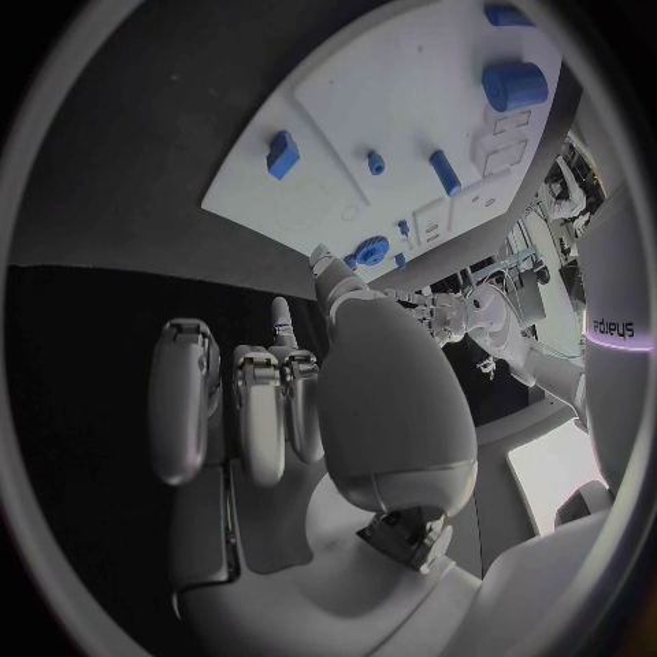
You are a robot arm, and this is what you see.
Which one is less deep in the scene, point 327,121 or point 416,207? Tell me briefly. For point 327,121 versus point 416,207, closer to the camera is point 327,121.
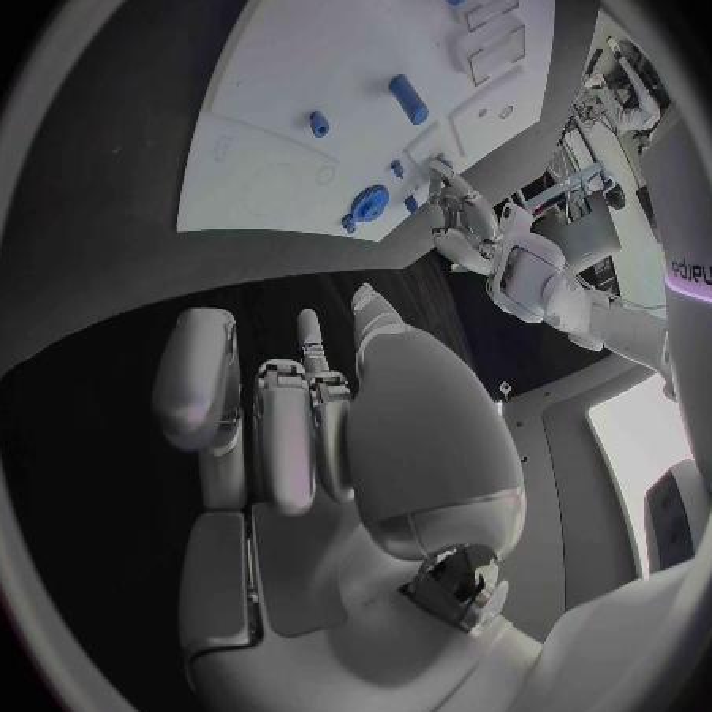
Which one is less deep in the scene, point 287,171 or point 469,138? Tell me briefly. For point 287,171 versus point 469,138, closer to the camera is point 287,171.
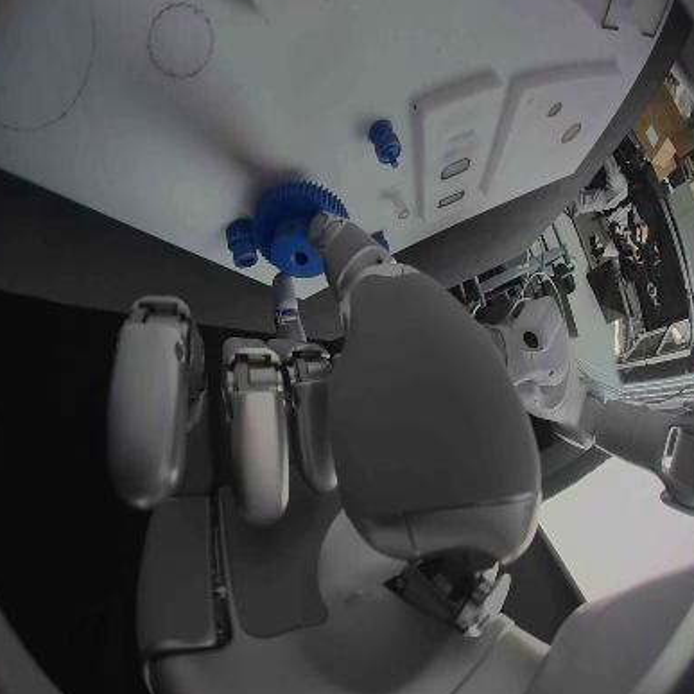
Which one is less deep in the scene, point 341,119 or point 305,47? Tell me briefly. For point 341,119 versus point 305,47, closer to the camera is point 305,47.
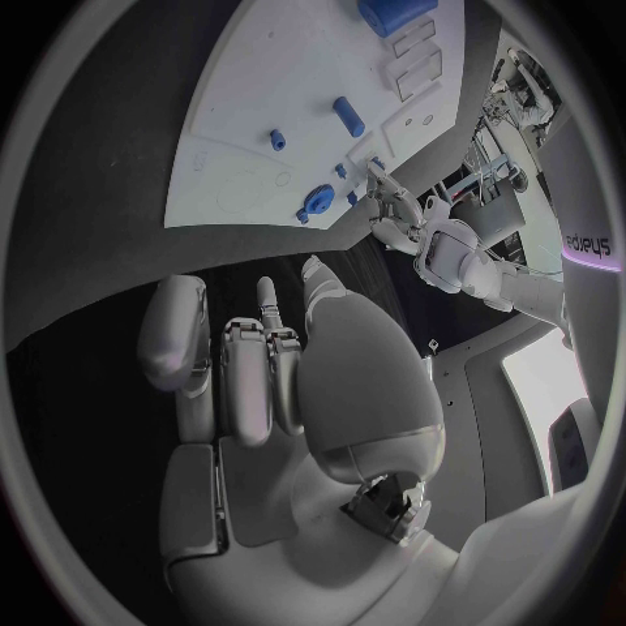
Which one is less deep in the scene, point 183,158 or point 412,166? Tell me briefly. For point 183,158 versus point 412,166, closer to the camera is point 183,158.
